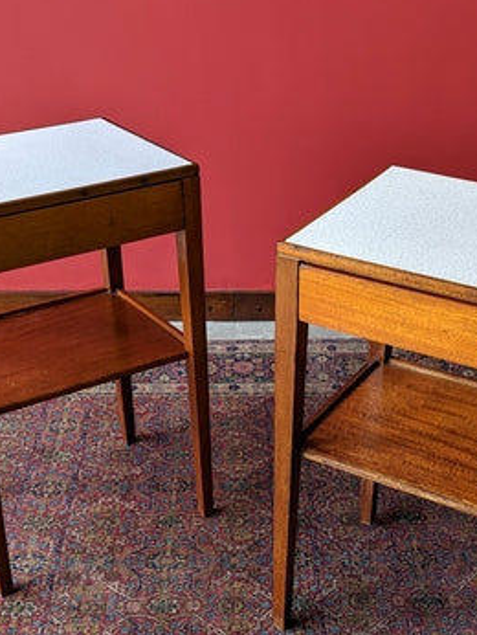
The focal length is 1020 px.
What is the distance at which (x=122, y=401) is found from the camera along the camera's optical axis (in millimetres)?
2500

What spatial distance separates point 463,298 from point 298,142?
161 cm

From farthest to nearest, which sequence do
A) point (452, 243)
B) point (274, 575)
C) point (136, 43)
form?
point (136, 43)
point (274, 575)
point (452, 243)

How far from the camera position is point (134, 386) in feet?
9.42

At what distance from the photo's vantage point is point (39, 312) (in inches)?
90.2

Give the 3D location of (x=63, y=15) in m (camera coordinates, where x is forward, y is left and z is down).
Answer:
(2.87, 0.47, -0.81)

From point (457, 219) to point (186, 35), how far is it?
56.7 inches

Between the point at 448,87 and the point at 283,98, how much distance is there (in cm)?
46

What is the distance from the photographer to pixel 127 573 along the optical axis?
2.09 meters

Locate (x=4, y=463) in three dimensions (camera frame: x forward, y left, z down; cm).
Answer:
(248, 57, 36)

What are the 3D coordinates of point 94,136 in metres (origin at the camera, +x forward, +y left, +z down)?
(2.13, 0.29, -0.36)

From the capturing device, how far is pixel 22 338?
2175 millimetres

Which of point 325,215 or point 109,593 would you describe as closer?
point 325,215

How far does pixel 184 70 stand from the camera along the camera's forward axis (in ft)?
9.60

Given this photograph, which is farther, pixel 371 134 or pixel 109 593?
pixel 371 134

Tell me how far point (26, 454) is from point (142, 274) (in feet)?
2.67

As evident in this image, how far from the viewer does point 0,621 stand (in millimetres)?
1968

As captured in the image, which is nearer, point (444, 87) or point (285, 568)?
point (285, 568)

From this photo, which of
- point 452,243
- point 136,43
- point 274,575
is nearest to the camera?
point 452,243

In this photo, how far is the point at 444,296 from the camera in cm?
147

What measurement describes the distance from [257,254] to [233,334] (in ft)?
0.83

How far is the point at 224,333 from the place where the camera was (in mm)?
3116

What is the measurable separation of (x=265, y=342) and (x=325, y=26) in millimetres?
890
